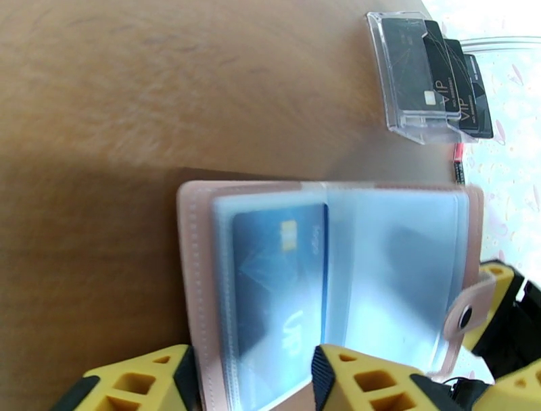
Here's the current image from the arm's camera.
In this image, which is closer: the blue card near 276,270 or the spot at 383,71? Answer in a sentence.
From the camera's viewpoint, the closer of the blue card near 276,270 and the spot at 383,71 is the blue card near 276,270.
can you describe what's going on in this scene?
a pink card wallet with clear sleeves lies on a brown wood-look surface, with a blue bank card in its left sleeve and nothing in the right one. a clear plastic box with black cards marked vip sits near the top right, next to a pale patterned area. yellow and black gripper fingers reach in along the bottom edge.
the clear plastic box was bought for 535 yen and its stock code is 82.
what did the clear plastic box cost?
the clear plastic box cost 535 yen.
How far apart are the spot at 489,308 and the spot at 383,71 in real space, point to point? Answer in a sentence.
The 3D distance between the spot at 489,308 and the spot at 383,71 comes to 178 mm.
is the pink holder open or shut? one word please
open
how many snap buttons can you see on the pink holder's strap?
just one
Does the spot at 402,155 appear deeper in the image than the spot at 489,308? Reply YES or NO.
YES
What's the camera depth reading for the spot at 231,289? Answer in a sentence.
The spot at 231,289 sits 88 mm from the camera.
